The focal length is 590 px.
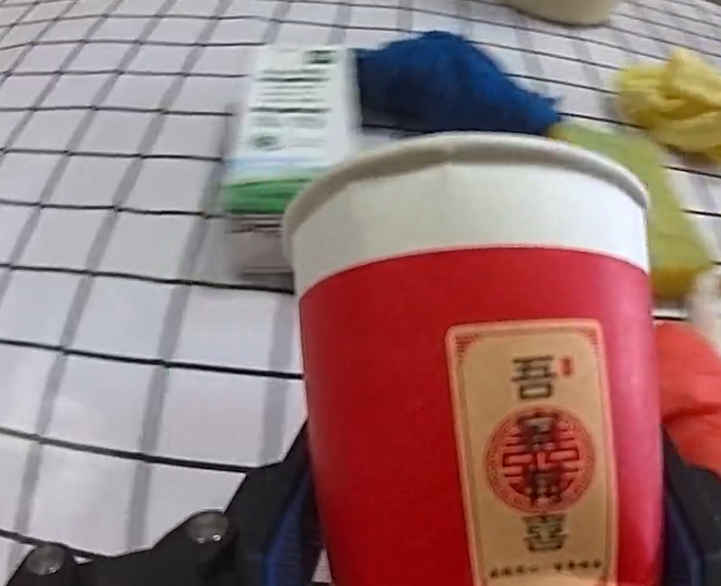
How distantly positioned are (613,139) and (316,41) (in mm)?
217

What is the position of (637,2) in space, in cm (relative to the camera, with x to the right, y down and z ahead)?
(28.0, -30.9, 50.3)

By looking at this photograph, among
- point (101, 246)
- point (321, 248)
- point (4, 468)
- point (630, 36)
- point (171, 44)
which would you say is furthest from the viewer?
point (630, 36)

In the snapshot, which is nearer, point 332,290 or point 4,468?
point 332,290

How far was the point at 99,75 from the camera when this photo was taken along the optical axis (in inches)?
13.87

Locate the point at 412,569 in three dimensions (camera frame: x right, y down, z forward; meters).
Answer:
(0.006, 0.040, 0.077)

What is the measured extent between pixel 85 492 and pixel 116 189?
0.159 metres

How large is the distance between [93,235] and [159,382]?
9.3 cm

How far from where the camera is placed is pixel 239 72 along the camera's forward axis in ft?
1.174

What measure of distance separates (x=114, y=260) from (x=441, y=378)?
0.737ft

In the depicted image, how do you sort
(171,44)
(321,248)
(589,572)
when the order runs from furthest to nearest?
1. (171,44)
2. (321,248)
3. (589,572)

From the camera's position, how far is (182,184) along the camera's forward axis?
0.958 ft

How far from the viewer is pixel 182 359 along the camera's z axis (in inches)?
9.18

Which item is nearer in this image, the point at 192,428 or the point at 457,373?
the point at 457,373

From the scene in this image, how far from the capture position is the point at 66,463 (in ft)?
0.662

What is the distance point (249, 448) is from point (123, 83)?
263 millimetres

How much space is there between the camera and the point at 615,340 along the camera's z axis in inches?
3.14

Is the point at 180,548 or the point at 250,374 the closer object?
the point at 180,548

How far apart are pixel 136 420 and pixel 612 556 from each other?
19.1 centimetres

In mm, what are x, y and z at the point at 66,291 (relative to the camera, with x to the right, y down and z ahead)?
(-140, 1, 250)

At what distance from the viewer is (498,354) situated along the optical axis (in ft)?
0.255

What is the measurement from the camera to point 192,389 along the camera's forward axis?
0.225 meters

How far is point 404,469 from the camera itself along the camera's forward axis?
0.262 feet
